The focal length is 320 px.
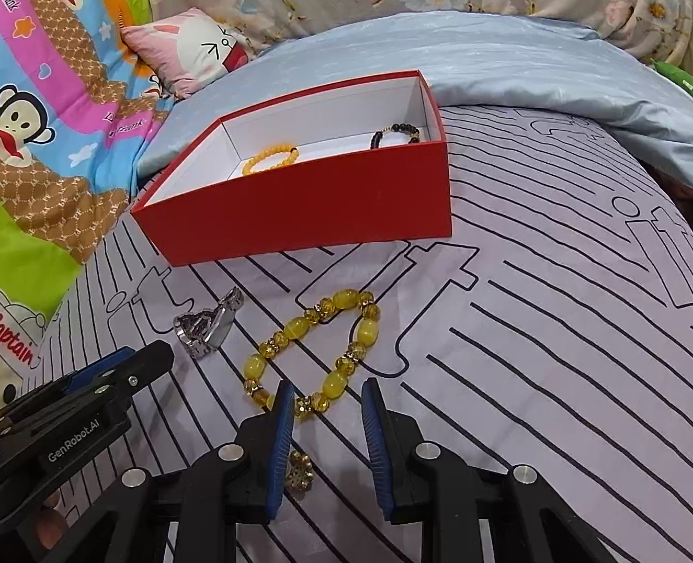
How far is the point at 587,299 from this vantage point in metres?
0.141

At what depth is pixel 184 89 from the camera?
738mm

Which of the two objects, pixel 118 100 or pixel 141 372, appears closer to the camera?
pixel 141 372

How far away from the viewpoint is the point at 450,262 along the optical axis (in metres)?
0.183

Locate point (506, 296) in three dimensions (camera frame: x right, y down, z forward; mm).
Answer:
(85, 7, 158)

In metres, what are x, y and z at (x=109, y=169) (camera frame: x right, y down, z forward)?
(-0.409, -0.210, 0.432)

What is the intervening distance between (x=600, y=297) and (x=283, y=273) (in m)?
0.196

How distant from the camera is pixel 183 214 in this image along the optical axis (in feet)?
0.666

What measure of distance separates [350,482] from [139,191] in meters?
0.546

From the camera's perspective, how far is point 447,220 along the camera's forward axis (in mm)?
187

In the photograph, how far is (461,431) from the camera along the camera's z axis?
12.2cm

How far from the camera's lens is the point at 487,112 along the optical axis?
1.011 feet

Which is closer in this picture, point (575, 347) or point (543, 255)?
point (575, 347)

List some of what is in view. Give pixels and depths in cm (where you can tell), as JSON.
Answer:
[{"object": "orange bead bracelet", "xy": [270, 158]}, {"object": "silver watch", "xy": [207, 328], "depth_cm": 18.4}, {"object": "dark bead bracelet", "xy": [393, 135]}, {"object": "bright cartoon quilt", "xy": [10, 132]}, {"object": "yellow bead bracelet", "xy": [312, 346]}]

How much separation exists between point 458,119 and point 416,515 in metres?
0.354

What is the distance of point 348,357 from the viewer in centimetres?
15.5

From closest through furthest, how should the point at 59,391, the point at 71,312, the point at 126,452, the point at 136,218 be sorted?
the point at 59,391 < the point at 126,452 < the point at 136,218 < the point at 71,312

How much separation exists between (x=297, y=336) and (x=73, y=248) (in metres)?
0.451
